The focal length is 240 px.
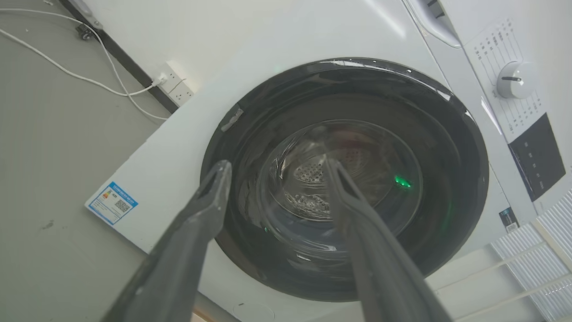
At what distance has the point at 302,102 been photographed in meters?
0.361

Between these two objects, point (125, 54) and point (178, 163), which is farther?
point (125, 54)

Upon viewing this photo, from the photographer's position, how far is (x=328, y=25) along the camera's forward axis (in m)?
0.331

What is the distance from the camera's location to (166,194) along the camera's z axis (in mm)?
489

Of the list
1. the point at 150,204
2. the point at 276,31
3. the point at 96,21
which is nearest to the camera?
the point at 276,31

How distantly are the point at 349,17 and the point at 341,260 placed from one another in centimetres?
45.5

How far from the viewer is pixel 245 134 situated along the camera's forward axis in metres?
0.383

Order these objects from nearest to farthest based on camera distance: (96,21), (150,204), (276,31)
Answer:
(276,31)
(150,204)
(96,21)

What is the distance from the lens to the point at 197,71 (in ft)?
3.252

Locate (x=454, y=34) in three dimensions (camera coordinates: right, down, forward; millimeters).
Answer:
(253, -189, 340)

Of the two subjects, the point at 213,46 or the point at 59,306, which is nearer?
the point at 59,306

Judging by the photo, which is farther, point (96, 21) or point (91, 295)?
point (96, 21)

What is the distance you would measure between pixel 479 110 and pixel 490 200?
0.196 metres

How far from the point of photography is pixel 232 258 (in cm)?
50.0

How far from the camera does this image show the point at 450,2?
0.322 meters

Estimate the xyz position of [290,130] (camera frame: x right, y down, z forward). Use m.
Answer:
(0.008, -0.051, 0.391)

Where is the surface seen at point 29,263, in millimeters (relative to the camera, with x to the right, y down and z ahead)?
(-468, 188, 400)

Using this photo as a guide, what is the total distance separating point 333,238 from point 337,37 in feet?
1.321

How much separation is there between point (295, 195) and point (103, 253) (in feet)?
1.461

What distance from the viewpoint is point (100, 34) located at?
0.922 metres

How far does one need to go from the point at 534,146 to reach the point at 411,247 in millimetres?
302

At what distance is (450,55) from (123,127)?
898 mm

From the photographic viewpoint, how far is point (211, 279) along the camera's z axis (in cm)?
59.5
